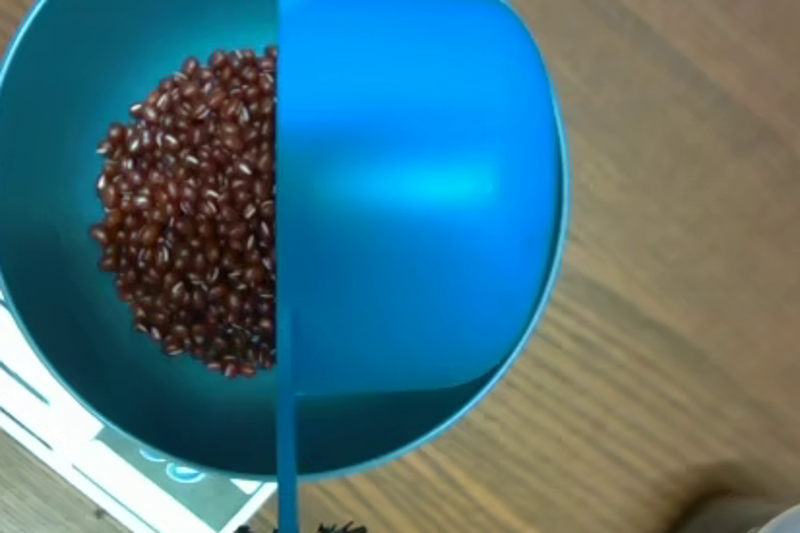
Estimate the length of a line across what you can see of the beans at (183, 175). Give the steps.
Real span ≈ 10.4 cm
Endpoints: (182, 353), (184, 62)
Apparent span = √((184 − 182)² + (353 − 62)²) = 291 px
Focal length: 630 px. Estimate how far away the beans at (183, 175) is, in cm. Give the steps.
Depth = focal length × real span / apparent span = 630 × 10.4 / 291 = 22.5 cm
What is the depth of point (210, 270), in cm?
22.1
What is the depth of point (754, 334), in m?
0.298
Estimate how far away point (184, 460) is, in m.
0.181
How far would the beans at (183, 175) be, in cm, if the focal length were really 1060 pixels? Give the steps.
Depth = focal length × real span / apparent span = 1060 × 10.4 / 291 = 37.9 cm
